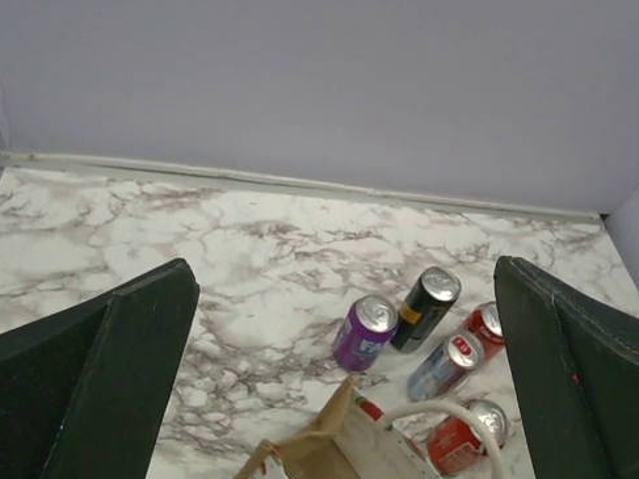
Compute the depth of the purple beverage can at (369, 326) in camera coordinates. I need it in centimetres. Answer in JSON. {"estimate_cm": 62.9}
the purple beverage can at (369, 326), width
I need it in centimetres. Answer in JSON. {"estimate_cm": 6.1}
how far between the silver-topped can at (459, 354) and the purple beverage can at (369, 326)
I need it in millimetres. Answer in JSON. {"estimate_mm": 115}
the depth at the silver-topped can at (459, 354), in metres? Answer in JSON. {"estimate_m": 0.622}
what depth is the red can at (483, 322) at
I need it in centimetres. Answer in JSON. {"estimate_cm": 69.1}
